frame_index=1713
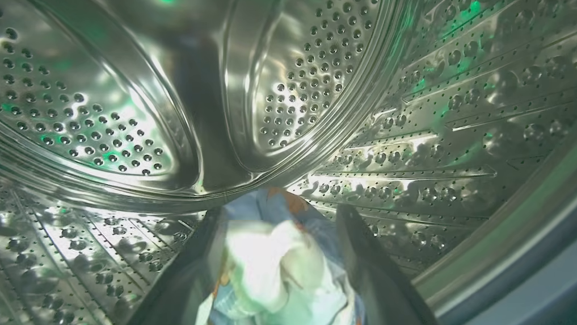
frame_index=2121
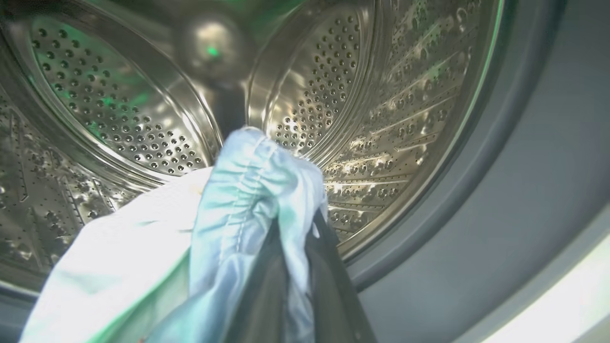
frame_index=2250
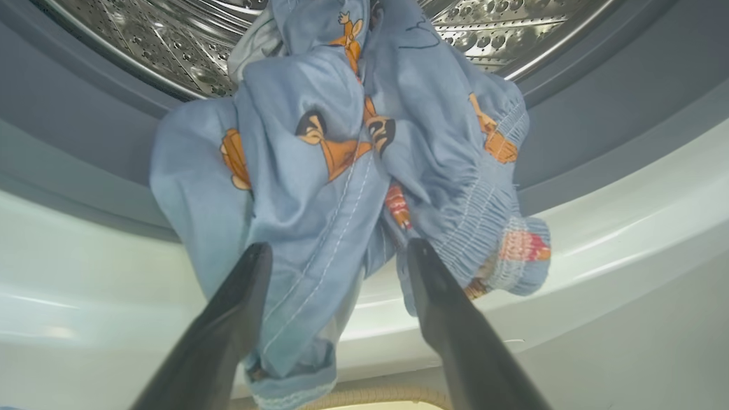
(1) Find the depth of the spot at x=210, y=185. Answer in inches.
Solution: 5
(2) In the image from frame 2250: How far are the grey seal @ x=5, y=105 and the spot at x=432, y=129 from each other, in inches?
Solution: 5
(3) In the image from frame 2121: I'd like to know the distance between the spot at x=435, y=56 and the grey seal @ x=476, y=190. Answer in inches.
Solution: 8
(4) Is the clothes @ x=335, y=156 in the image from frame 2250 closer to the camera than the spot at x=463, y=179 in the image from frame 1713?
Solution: Yes.
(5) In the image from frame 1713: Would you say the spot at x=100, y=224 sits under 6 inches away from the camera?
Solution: No.
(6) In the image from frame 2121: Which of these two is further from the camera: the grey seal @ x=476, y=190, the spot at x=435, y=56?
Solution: spot at x=435, y=56
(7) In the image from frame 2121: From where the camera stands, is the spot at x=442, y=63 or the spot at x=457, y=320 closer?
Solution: spot at x=457, y=320
